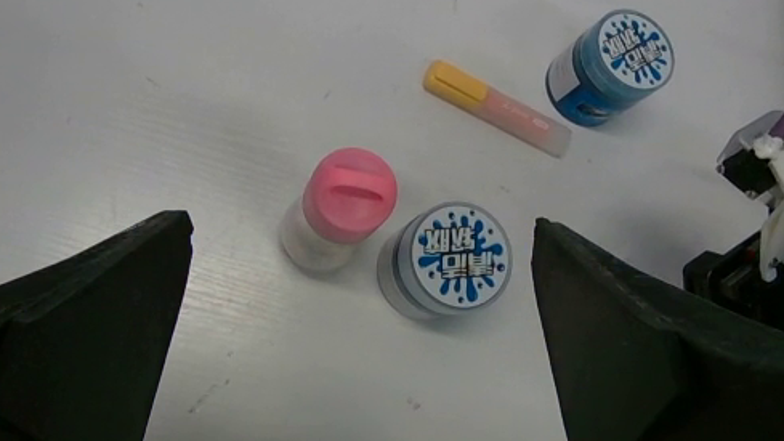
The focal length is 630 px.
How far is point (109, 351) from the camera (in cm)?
10.8
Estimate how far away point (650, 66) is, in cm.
43.2
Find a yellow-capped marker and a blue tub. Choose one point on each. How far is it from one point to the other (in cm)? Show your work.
Yellow-capped marker: at (496, 108), depth ~ 45.6 cm
Blue tub: at (610, 69), depth ~ 42.3 cm
Offset in the image plane ~ 7.5 cm
Depth offset = 45.6 - 42.3 = 3.3 cm
Straight-line distance = sqrt(offset in the image plane**2 + depth offset**2) = sqrt(7.5**2 + 3.3**2) = 8.2 cm
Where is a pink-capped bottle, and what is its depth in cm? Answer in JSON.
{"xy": [339, 209], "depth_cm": 29.0}
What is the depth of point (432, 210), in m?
0.361
